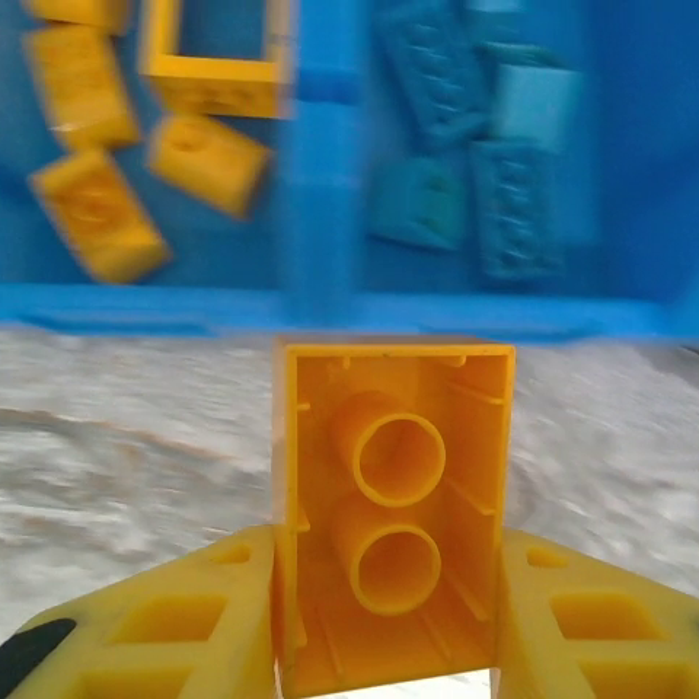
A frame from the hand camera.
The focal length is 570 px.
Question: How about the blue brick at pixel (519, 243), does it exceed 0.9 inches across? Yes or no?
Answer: yes

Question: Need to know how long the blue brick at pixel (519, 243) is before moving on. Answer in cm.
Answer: around 6.7 centimetres

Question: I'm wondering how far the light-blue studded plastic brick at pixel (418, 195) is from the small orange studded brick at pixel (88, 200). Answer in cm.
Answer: around 14.6 centimetres

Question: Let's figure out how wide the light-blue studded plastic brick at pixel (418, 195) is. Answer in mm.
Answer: around 44 millimetres

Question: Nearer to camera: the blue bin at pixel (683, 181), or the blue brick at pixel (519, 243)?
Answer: the blue bin

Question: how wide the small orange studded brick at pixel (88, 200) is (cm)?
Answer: around 3.4 centimetres

